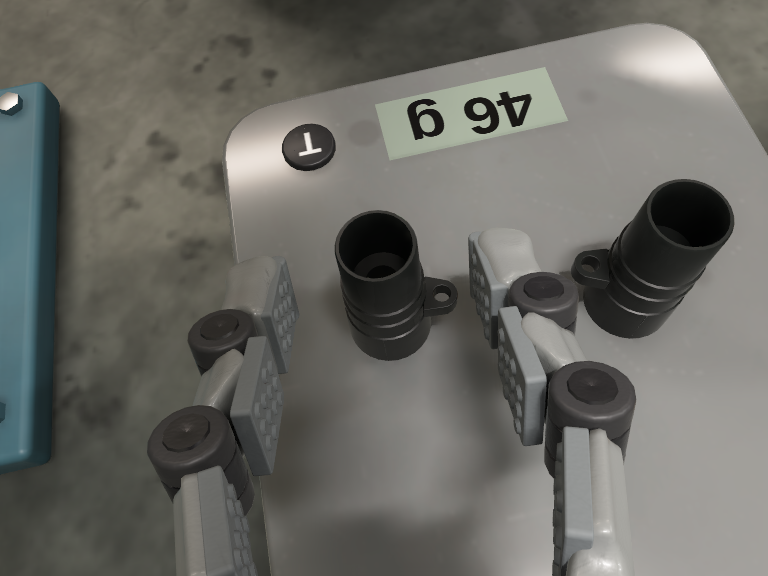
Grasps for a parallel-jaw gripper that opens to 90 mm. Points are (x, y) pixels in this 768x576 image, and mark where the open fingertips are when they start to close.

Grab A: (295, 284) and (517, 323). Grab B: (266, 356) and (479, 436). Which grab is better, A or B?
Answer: A

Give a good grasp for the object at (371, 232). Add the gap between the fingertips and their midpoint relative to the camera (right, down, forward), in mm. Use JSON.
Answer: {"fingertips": [[368, 382], [429, 240]], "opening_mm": 42, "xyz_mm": [4, 5, 155]}

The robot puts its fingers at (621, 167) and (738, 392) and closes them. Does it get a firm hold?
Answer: Yes

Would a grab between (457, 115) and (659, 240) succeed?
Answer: No

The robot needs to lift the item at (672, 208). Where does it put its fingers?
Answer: [[604, 211], [651, 356]]

